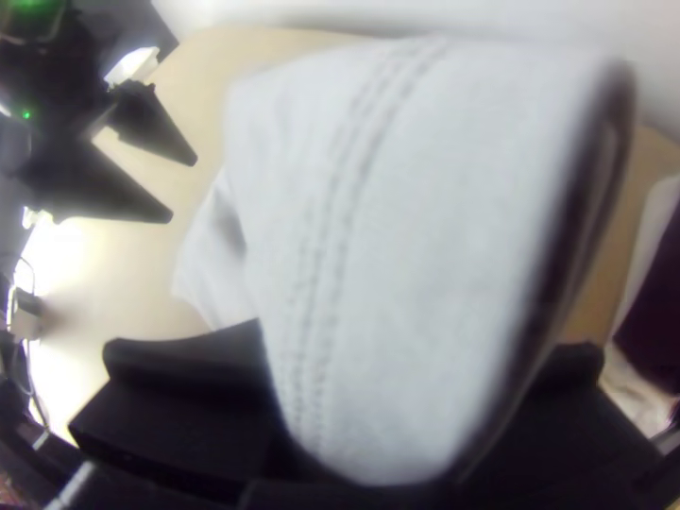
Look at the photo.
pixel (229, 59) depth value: 45 centimeters
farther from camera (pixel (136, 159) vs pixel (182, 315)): Pixel (136, 159)
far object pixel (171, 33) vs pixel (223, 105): Pixel (171, 33)
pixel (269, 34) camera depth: 45 centimeters
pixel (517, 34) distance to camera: 38 centimeters
